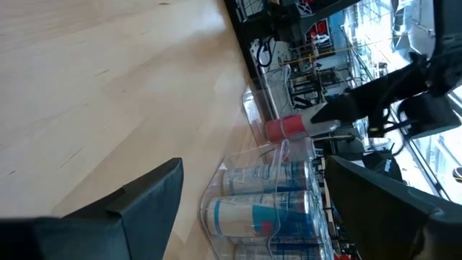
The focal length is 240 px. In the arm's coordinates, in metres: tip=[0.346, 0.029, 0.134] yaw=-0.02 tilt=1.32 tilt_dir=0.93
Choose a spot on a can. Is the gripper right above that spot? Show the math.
Can: pixel (246, 217)
Where the gripper would land: (57, 198)
Gap right in the image ≈ 0.182 m
Gap up in the image ≈ 0.016 m (measured in the arm's xy plane; from this camera angle, the point appears below the landing spot)
Image right, in the arm's axes = (cos(yaw), sin(yaw)) = (cos(-0.02), sin(-0.02)) = (1.000, -0.020)
Image up, in the arm's axes = (-sin(yaw), cos(yaw)) = (0.020, 1.000)
Move = gap right × image right + gap up × image up = 0.182 × (1.000, -0.020) + 0.016 × (0.020, 1.000) = (0.182, 0.012) m
Target = tip + move = (0.346, 0.029) + (0.182, 0.012) = (0.528, 0.041) m
Distance to move = √(0.182² + 0.012²) = 0.182 m
Lined up (within 0.02 m)? 0.182 ≥ 0.02, so no
